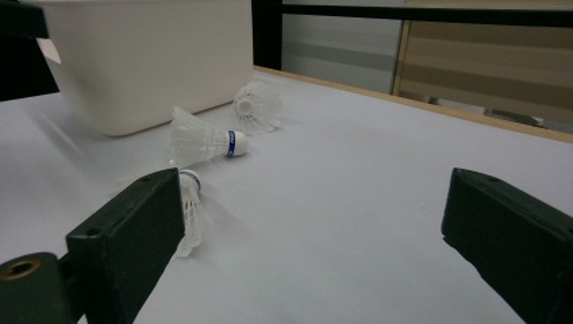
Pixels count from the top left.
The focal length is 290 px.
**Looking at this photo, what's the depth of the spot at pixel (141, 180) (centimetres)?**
8.6 centimetres

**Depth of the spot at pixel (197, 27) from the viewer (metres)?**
0.365 metres

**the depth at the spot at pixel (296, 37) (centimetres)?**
171.2 centimetres

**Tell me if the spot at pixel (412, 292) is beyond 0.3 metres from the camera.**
no

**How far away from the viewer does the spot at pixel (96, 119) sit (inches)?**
13.2 inches

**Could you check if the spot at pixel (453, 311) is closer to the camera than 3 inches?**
no

